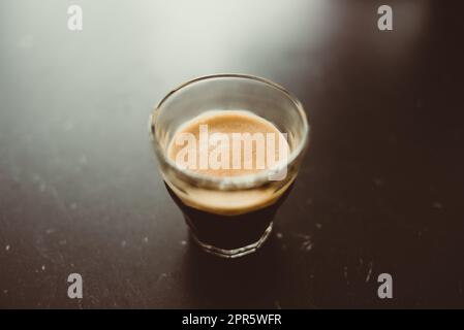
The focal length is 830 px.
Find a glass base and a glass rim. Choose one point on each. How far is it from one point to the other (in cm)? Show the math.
Glass base: pixel (234, 251), depth ≈ 36.9 cm
Glass rim: pixel (240, 178), depth ≈ 32.4 cm
Gap in the image plane ≈ 3.3 cm
Depth gap = 36.9 − 32.4 = 4.5 cm
Straight-line distance = √(gap in the image plane² + depth gap²) = √(3.3² + 4.5²) = 5.6 cm
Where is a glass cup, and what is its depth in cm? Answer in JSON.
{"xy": [241, 196], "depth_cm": 33.2}
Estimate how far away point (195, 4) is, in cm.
47.5
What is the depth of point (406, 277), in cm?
36.2
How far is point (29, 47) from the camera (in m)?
0.45
